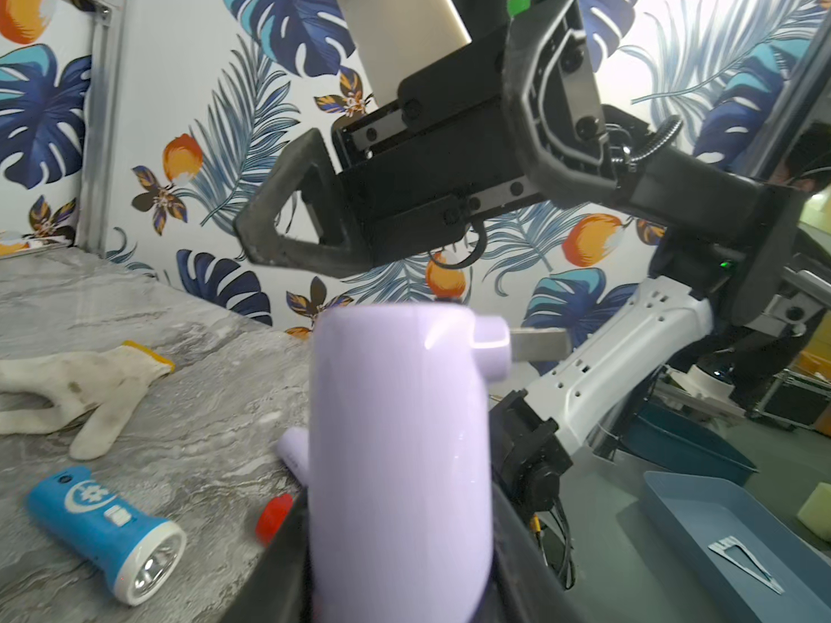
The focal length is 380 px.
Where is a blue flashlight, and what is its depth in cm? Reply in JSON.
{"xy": [132, 543], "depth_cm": 25.9}
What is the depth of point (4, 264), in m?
0.548
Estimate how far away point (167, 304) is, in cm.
60.9
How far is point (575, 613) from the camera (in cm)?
6.0
